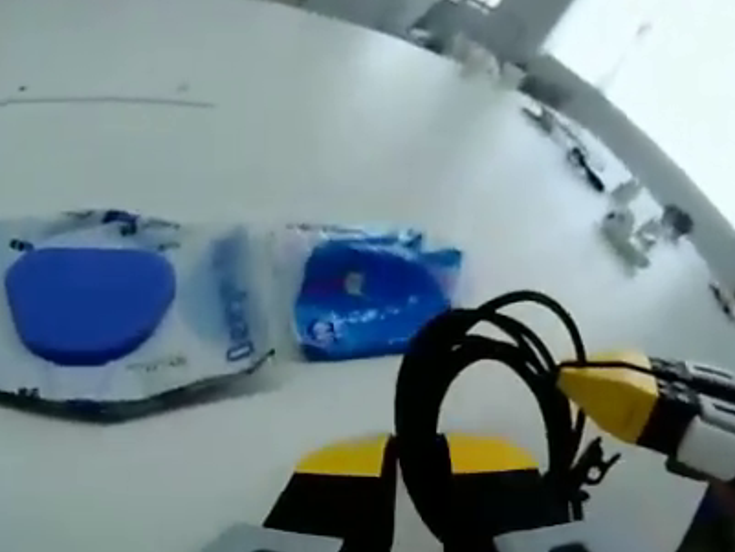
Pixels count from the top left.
<question>The surface at (713, 321) to the surface at (197, 431), how far?</question>
<answer>1063 mm or so.</answer>
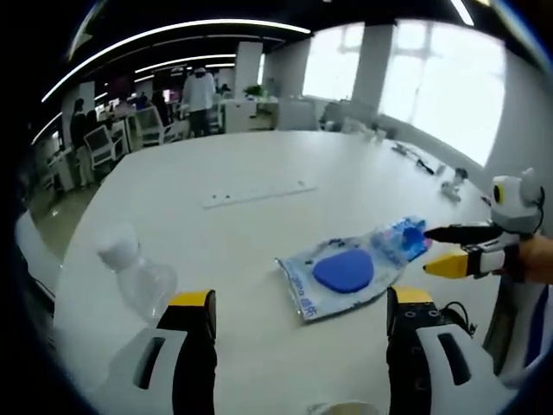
<question>The surface at (175, 169) to the surface at (374, 211), how far?</question>
<answer>613 mm or so.</answer>
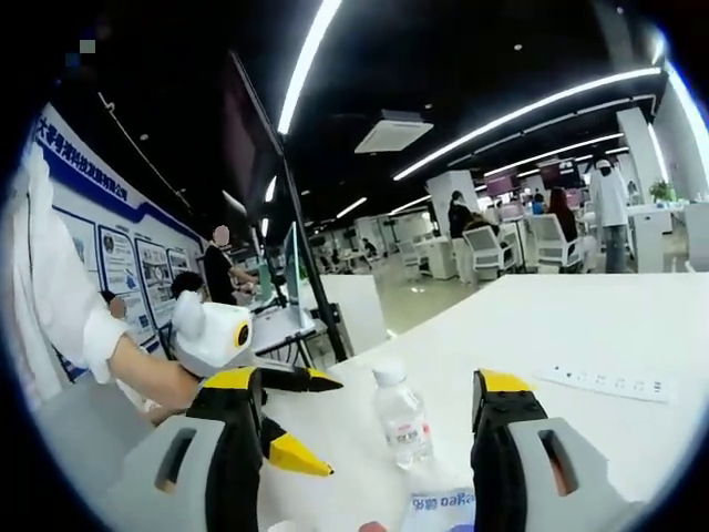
<question>The surface at (320, 251) to the surface at (318, 435), how far?</question>
<answer>4742 mm or so.</answer>
